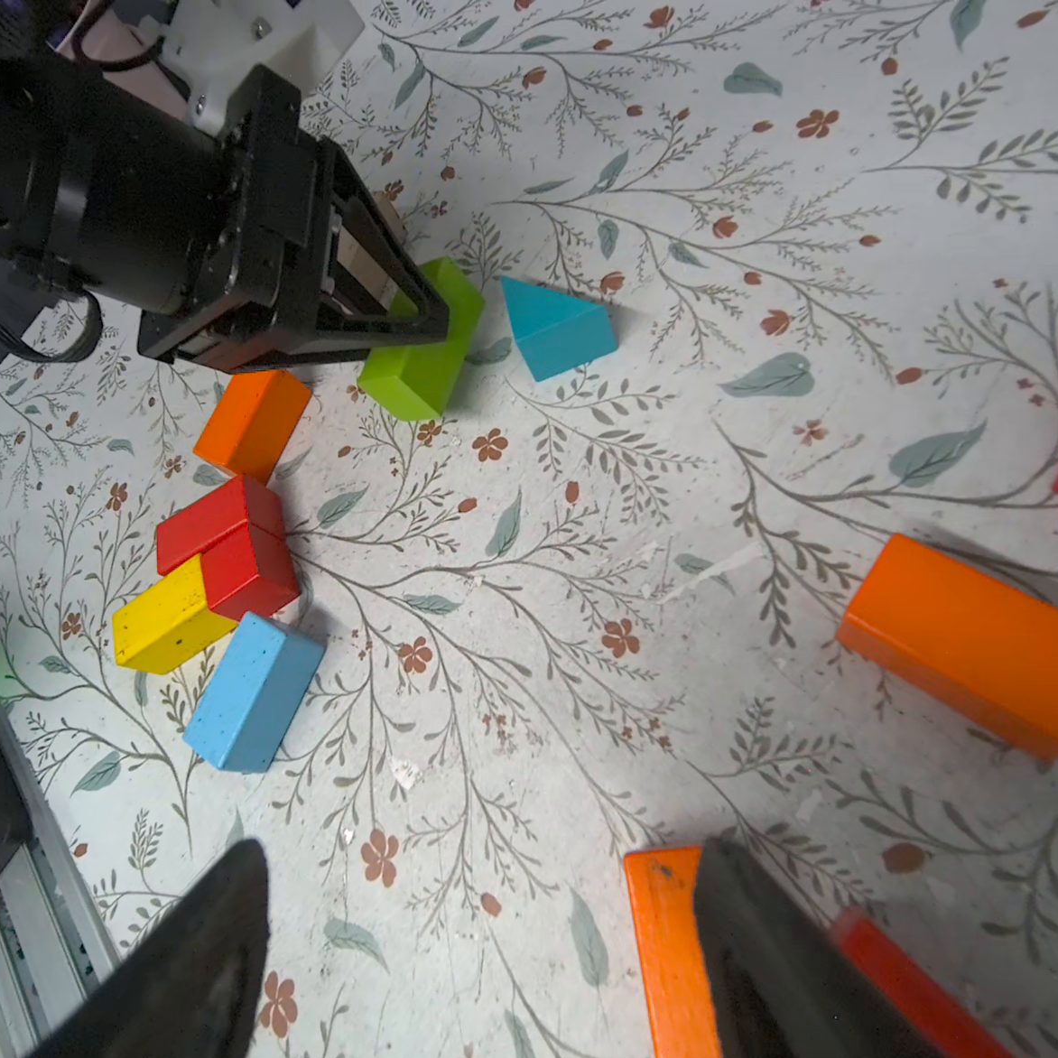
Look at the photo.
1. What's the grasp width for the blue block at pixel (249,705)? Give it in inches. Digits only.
1.5
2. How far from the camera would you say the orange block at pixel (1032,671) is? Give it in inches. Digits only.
6.2
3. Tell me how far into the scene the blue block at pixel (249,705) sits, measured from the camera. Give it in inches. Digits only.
9.9
